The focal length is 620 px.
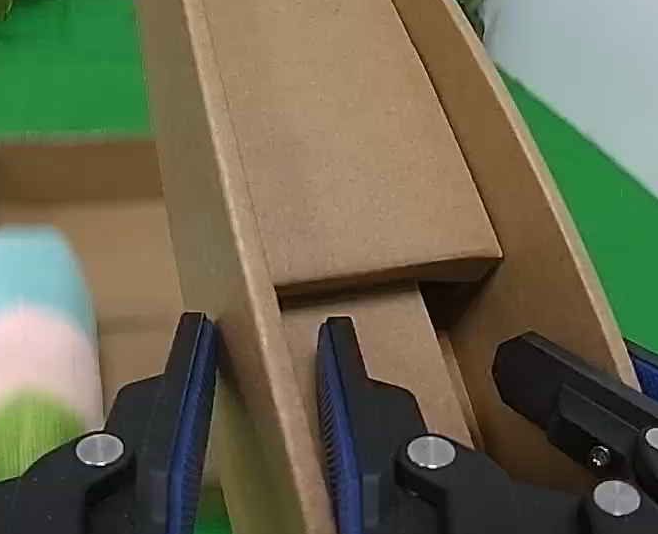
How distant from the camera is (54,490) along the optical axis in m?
0.068

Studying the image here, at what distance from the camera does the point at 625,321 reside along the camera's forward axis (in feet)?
1.942

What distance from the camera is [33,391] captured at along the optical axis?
28.3cm

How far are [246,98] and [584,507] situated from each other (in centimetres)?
11.8

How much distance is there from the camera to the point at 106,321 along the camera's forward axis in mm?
468

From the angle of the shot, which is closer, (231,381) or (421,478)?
(421,478)

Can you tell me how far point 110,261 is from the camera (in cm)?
52.2

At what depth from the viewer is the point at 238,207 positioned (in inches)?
4.25

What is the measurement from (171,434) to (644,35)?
3.126 feet

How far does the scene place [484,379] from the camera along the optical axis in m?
0.156

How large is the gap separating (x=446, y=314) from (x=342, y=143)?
5.5 centimetres

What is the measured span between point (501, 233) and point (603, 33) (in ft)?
3.005

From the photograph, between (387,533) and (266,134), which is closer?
(387,533)

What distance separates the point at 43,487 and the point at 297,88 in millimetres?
115

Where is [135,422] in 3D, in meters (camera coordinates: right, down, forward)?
(-0.029, 0.024, 0.089)

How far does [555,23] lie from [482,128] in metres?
0.987

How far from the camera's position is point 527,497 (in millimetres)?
78

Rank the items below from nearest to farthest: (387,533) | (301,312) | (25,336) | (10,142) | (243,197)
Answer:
(387,533) < (243,197) < (301,312) < (25,336) < (10,142)

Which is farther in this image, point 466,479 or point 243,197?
point 243,197

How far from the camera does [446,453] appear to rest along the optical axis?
8.1cm

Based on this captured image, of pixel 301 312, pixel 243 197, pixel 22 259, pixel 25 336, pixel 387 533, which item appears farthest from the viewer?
pixel 22 259

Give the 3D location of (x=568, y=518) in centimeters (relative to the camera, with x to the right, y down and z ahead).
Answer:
(3.2, 3.4, 7.4)

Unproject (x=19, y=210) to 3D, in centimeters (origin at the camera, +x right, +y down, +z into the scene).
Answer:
(-29.8, -4.8, 54.2)
